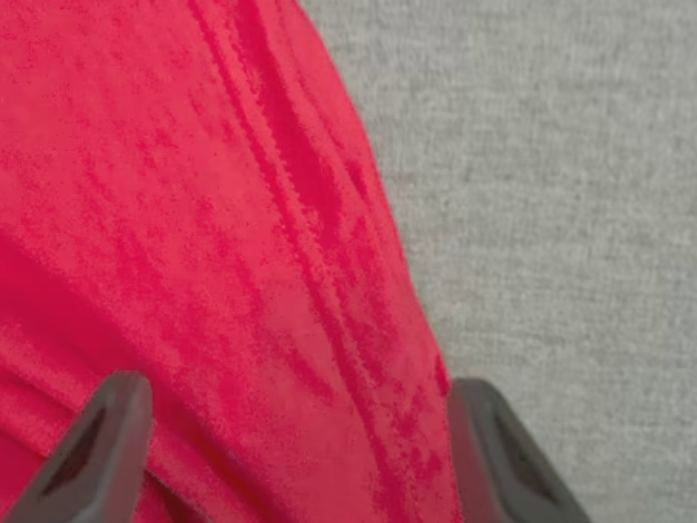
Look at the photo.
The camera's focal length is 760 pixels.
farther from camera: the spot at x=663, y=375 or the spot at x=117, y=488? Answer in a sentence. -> The more distant is the spot at x=663, y=375.
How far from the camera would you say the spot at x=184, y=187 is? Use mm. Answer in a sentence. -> Its depth is about 145mm.
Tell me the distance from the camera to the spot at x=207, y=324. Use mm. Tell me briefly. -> Close to 144mm.
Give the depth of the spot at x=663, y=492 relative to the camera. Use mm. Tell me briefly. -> Looks like 156mm.
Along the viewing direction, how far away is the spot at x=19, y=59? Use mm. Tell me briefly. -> Close to 143mm.
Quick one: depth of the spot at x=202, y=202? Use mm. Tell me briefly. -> Looks like 146mm.
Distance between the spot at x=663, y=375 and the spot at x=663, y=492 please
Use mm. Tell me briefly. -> Estimated: 24mm.
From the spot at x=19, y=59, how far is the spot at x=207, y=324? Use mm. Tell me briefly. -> About 63mm, straight-line.
